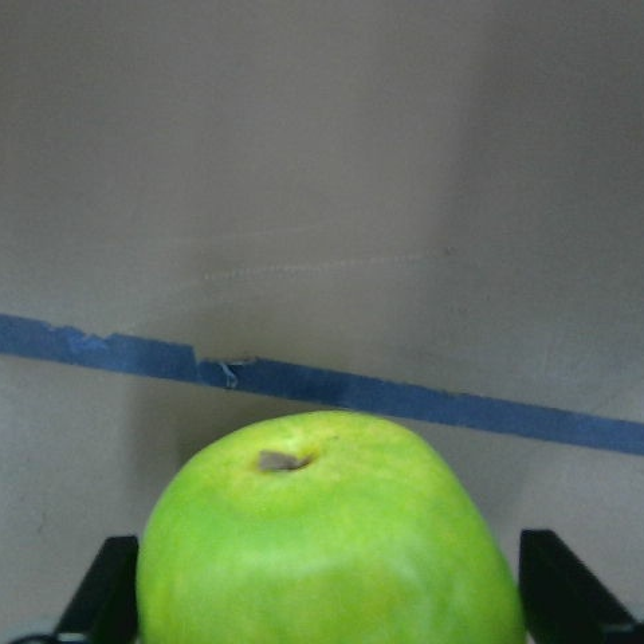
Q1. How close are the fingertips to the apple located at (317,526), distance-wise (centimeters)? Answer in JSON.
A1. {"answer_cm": 4.4}

